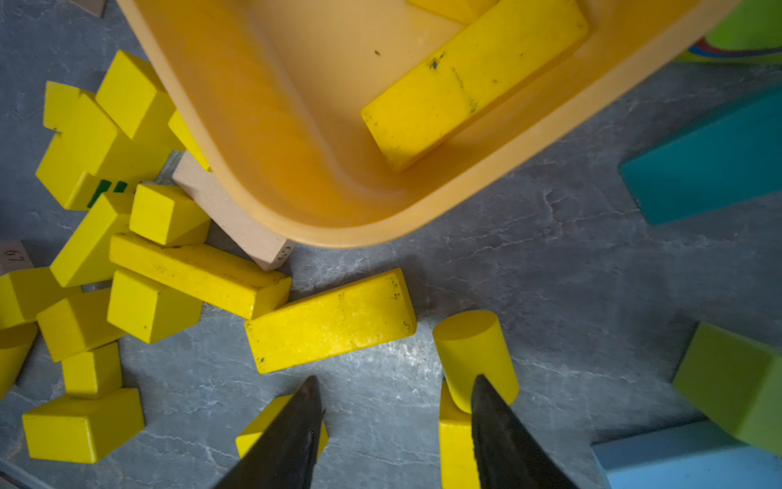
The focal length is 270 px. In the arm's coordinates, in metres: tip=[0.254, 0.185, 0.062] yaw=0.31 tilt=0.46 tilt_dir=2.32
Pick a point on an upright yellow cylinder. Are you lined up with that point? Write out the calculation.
Upright yellow cylinder: at (470, 351)
Where the gripper would land: (414, 336)
Gap right in the image ≈ 0.027 m
Gap up in the image ≈ 0.008 m, after correcting for the viewing angle (in raw pixels, the point is below the landing spot)
Image right, in the arm's axes = (cos(yaw), sin(yaw)) = (cos(0.31), sin(0.31)) = (0.952, 0.305)
Image up, in the arm's axes = (-sin(yaw), cos(yaw)) = (-0.305, 0.952)
Move = gap right * image right + gap up * image up = 0.027 * (0.952, 0.305) + 0.008 * (-0.305, 0.952) = (0.023, 0.016) m
New position = tip + move = (0.254, 0.185) + (0.023, 0.016) = (0.277, 0.201) m
Length of the move = sqrt(0.023^2 + 0.016^2) = 0.028 m
Lined up (within 0.02 m)? 0.028 >= 0.02, so no
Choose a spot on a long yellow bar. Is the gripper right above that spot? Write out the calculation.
Long yellow bar: at (330, 322)
Where the gripper would land: (414, 336)
Gap right in the image ≈ -0.040 m
Gap up in the image ≈ 0.009 m
Image right, in the arm's axes = (cos(yaw), sin(yaw)) = (cos(0.31), sin(0.31)) = (0.952, 0.305)
Image up, in the arm's axes = (-sin(yaw), cos(yaw)) = (-0.305, 0.952)
Move = gap right * image right + gap up * image up = -0.040 * (0.952, 0.305) + 0.009 * (-0.305, 0.952) = (-0.041, -0.004) m
New position = tip + move = (0.254, 0.185) + (-0.041, -0.004) = (0.213, 0.181) m
Length of the move = sqrt((-0.041)^2 + (-0.004)^2) = 0.041 m
Lined up (within 0.02 m)? 0.041 >= 0.02, so no
